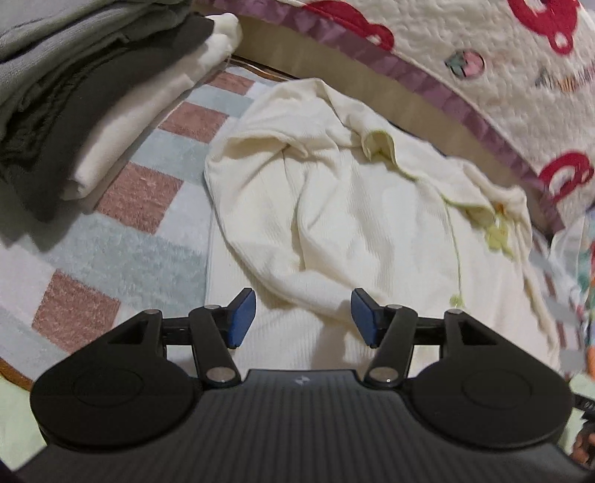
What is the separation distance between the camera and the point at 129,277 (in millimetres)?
180

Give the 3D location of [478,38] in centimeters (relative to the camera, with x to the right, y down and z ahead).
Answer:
(32.7, -35.0, 33.6)

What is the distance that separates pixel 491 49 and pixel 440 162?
26.6cm

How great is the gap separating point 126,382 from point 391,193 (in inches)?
13.61

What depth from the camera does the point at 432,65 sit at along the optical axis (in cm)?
40.6

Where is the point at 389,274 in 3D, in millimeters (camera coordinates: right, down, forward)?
(88, 45, 264)

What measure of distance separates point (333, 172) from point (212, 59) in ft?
0.826

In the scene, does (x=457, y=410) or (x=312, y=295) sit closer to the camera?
(x=457, y=410)

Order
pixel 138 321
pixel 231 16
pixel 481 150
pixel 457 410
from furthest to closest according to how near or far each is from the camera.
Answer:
pixel 481 150 > pixel 231 16 > pixel 138 321 > pixel 457 410

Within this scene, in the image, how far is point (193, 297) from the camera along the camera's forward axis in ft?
0.636

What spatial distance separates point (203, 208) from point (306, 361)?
159mm

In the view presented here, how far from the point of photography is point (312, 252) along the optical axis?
0.785 feet

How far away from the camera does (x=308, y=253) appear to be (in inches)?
9.45

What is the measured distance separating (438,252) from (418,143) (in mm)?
208

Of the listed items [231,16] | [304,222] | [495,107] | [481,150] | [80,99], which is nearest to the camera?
[80,99]

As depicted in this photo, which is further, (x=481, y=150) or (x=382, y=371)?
(x=481, y=150)

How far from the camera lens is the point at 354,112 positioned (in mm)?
373

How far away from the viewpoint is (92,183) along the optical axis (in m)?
0.181

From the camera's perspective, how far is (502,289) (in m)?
0.339

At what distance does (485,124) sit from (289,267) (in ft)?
1.727

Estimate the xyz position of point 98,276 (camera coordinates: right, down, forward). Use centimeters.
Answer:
(-15.4, 3.6, 16.8)

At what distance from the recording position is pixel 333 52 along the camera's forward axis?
43.2 centimetres
